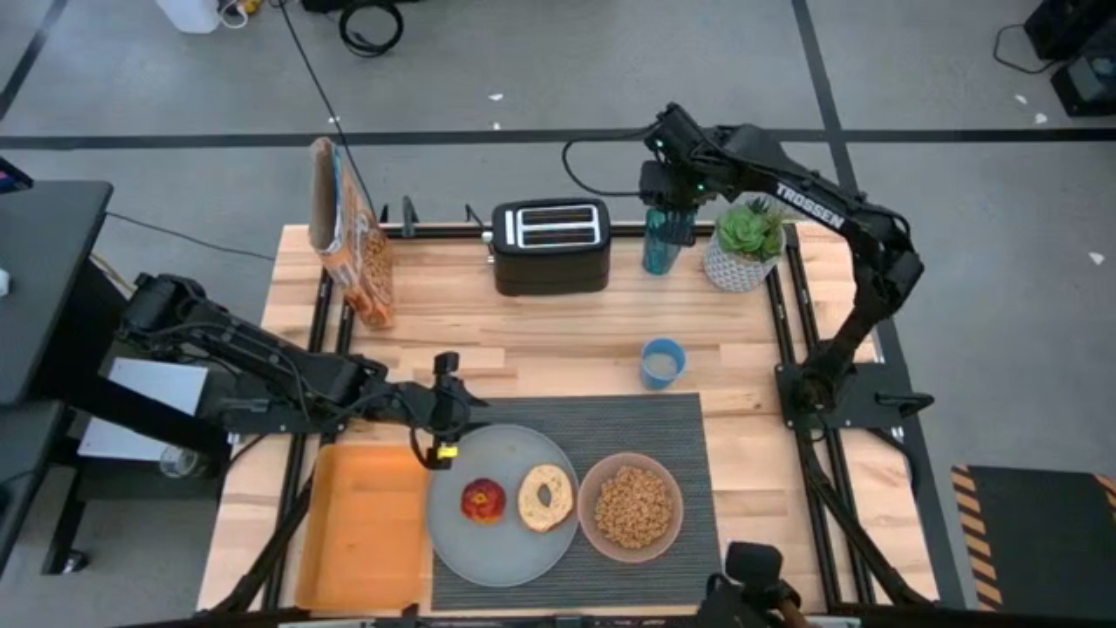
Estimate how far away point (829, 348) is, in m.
0.871
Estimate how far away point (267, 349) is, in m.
0.724
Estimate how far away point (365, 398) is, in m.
0.763
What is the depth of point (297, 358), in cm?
74.3
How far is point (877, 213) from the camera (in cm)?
66.6
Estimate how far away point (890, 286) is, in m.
0.686
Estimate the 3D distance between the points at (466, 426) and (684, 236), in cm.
45.8
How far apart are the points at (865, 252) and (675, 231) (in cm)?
28.3
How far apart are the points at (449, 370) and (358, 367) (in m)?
0.142
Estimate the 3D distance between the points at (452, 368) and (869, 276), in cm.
59.3
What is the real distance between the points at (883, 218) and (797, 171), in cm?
11.5
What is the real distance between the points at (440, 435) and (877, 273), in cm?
64.5
